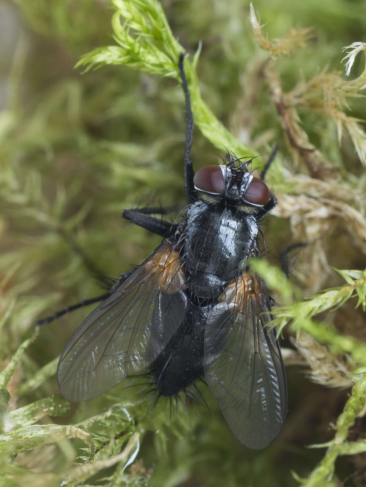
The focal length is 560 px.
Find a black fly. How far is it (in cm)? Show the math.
Pixel: (191, 306)
Edges: (177, 393), (183, 57)
Size in the image = √((183 - 177)² + (393 - 57)²) = 336 px
True size ≈ 1.1 cm
Depth = focal length × true size / size in the image = 560 × 1.1 / 336 = 1.8 cm
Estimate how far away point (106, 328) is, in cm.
1.8
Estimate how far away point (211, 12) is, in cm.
2.4
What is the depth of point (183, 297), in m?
0.019
